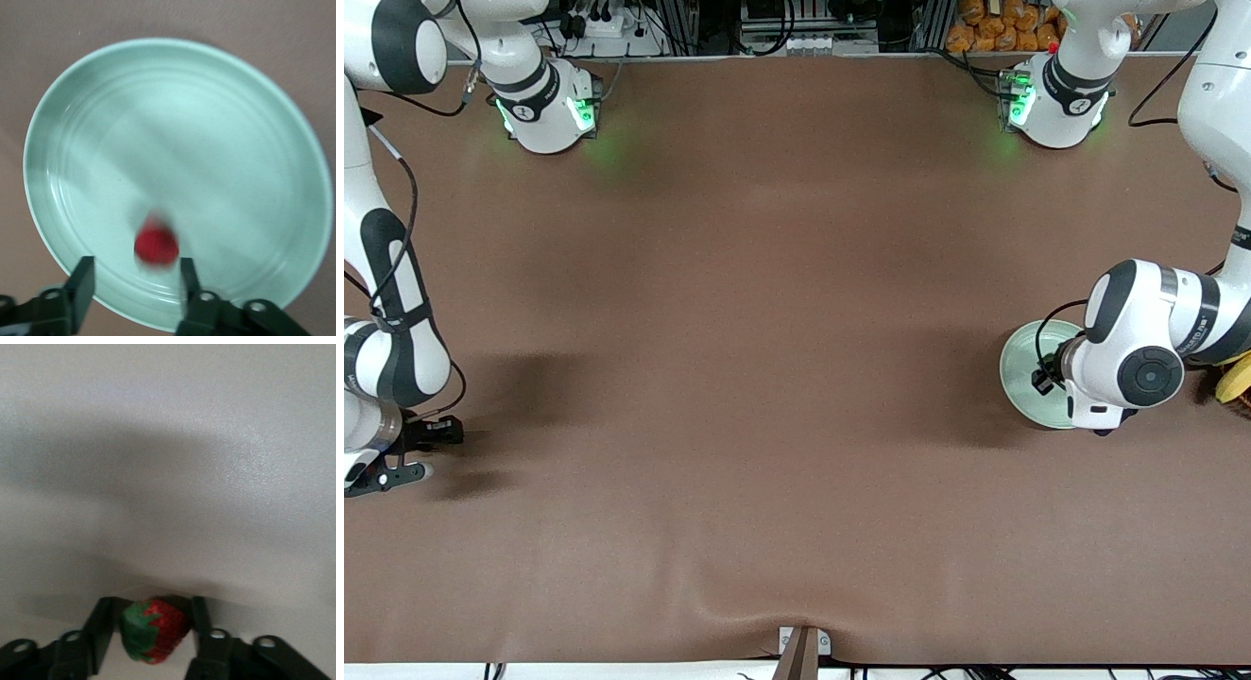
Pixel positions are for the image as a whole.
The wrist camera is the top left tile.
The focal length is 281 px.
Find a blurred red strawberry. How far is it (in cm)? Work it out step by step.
Pixel: (157, 245)
Edge pixels: (146, 263), (168, 226)
Apparent size = sqrt((168 - 146)^2 + (263 - 226)^2) = 43 px
True size: about 3.1 cm
Depth = focal length * true size / apparent size = 281 * 3.1 / 43 = 20.3 cm
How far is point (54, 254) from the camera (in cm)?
22.0
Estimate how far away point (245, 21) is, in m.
0.15
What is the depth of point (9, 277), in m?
0.30
